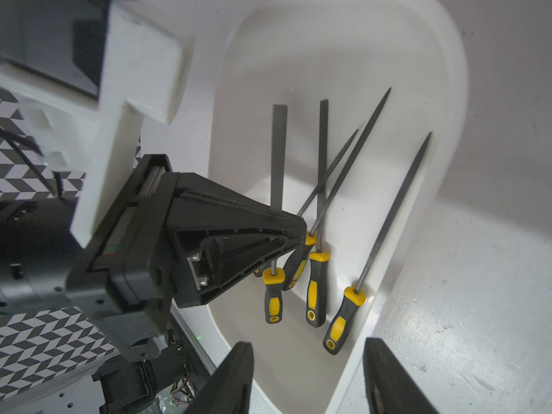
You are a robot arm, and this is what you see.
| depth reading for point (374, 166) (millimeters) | 167 |
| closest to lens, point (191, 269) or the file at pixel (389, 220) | point (191, 269) |
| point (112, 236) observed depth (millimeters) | 100 |
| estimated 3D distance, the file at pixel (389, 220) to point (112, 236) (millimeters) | 161 |
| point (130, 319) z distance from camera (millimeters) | 101 |
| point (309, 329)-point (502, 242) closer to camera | point (502, 242) |
